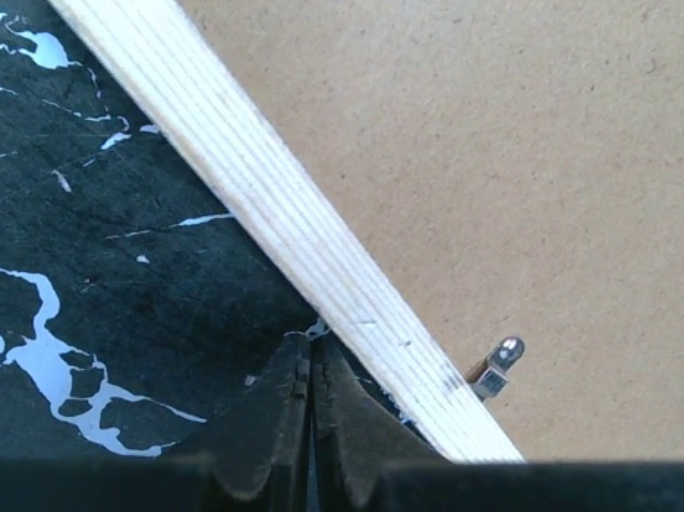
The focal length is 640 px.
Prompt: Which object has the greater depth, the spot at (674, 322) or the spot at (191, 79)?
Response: spot at (674, 322)

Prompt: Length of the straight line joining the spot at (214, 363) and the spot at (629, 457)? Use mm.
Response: 125

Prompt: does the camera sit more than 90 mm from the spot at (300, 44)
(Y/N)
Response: Y

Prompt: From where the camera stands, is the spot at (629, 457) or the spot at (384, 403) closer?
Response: spot at (384, 403)

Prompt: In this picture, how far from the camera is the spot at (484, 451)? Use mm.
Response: 156

